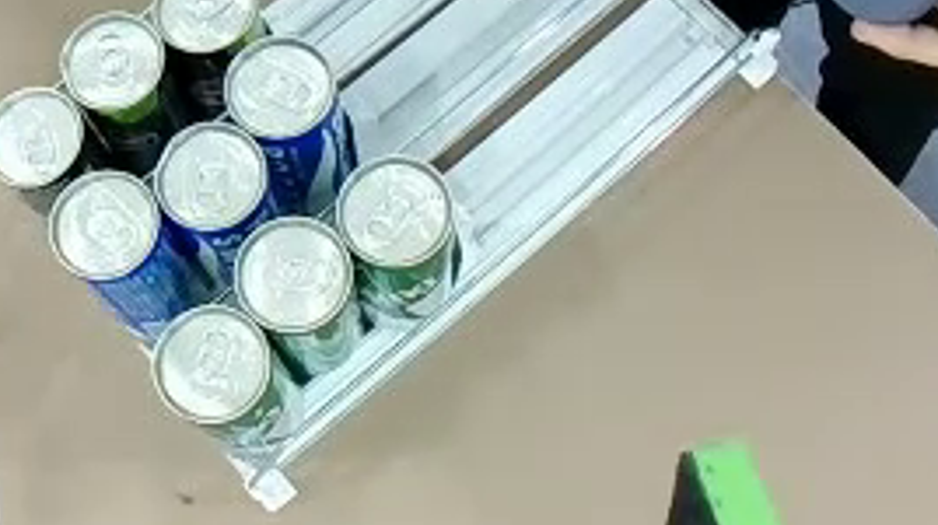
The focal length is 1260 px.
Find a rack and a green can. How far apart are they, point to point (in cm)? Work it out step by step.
Rack: pixel (516, 43), depth ≈ 71.9 cm
Green can: pixel (400, 225), depth ≈ 54.8 cm
Difference in the image plane ≈ 11.9 cm
Depth difference = 71.9 - 54.8 = 17.1 cm
Straight-line distance = √(difference in the image plane² + depth difference²) = √(11.9² + 17.1²) = 20.8 cm
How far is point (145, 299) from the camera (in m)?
0.58
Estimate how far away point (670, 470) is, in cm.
62.7
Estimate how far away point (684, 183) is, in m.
0.68
